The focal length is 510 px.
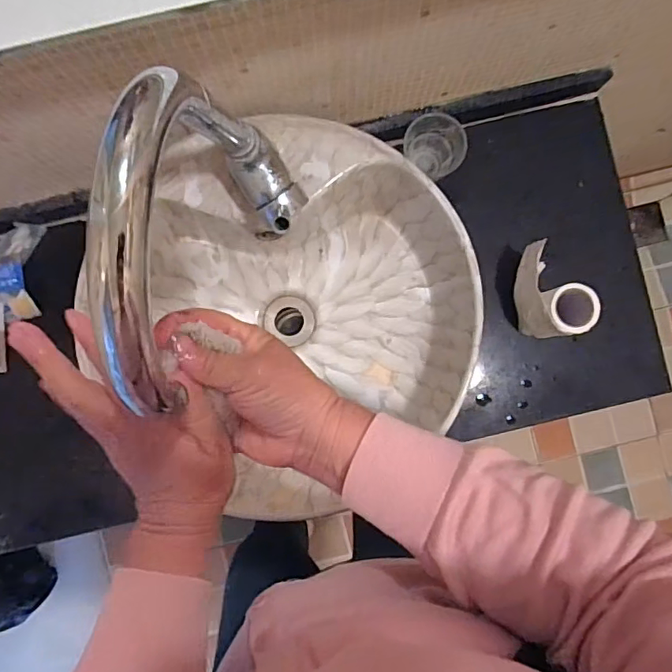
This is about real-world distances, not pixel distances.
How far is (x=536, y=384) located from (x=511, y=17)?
0.408 m

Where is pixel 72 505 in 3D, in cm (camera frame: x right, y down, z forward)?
(-33.6, 21.7, 65.6)

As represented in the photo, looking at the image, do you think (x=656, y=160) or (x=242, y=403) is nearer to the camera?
(x=242, y=403)

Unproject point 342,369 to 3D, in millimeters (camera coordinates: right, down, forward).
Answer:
(8, 39, 600)

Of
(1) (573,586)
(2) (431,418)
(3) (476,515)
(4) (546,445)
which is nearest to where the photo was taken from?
(1) (573,586)

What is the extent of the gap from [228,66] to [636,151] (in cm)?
116.6

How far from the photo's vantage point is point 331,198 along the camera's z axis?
0.532m

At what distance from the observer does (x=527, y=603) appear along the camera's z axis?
27.0 cm

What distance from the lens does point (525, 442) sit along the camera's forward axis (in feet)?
3.996

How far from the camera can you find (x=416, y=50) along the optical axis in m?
0.491

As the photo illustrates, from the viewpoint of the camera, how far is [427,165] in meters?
0.644

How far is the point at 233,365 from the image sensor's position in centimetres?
30.8

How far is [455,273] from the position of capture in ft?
1.741

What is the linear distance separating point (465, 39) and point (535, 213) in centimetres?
24.5

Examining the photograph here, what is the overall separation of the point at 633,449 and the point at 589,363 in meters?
0.794

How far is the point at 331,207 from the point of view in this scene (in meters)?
0.550

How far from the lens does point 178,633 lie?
0.303m

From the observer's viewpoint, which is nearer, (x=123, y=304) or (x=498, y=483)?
(x=123, y=304)

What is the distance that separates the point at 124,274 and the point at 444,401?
1.270 feet

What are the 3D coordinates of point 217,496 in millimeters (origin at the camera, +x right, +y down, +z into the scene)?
(-74, 100, 321)

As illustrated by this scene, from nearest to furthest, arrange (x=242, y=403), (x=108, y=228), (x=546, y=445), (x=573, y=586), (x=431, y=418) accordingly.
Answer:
(x=108, y=228) → (x=573, y=586) → (x=242, y=403) → (x=431, y=418) → (x=546, y=445)

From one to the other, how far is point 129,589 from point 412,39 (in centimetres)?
49.2

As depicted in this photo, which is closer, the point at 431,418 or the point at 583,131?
the point at 431,418
